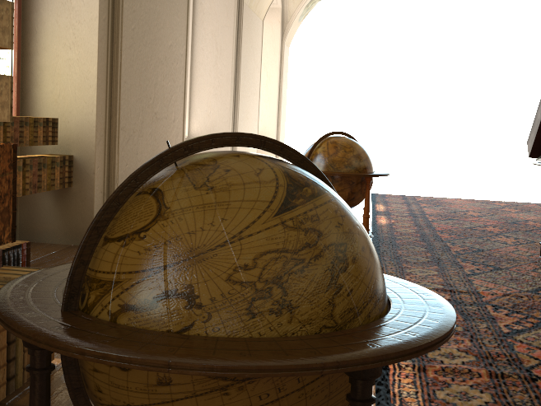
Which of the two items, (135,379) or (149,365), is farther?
(135,379)

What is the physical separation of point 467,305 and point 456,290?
0.57 m

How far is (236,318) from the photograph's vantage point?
1.67 m

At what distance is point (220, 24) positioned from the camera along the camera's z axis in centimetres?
1575

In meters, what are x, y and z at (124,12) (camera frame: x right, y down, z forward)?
(-1.72, -2.25, 8.60)

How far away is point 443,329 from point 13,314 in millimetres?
1055

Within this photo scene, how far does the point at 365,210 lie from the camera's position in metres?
8.31

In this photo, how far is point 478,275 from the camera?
24.9 ft

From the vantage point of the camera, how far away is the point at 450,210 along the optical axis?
45.9ft

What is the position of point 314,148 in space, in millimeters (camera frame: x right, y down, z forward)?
(506, -631, 8469)

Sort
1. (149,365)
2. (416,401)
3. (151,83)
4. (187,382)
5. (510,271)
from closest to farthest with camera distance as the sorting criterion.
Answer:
(149,365), (187,382), (416,401), (510,271), (151,83)

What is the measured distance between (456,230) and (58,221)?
5942 millimetres

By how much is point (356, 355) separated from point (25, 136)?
6.15 m

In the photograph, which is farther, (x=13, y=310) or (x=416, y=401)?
(x=416, y=401)

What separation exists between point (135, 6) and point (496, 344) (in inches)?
240

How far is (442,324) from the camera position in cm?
187

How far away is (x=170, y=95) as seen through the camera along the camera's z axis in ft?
35.3

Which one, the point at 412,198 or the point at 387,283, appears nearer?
the point at 387,283

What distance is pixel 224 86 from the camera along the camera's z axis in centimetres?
1586

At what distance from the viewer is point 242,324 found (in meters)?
1.67

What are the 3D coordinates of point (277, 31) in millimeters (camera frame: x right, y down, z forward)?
(237, -5499, 23392)

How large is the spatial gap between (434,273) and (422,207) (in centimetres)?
676

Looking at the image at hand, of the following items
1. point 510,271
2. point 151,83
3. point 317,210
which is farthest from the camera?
point 151,83
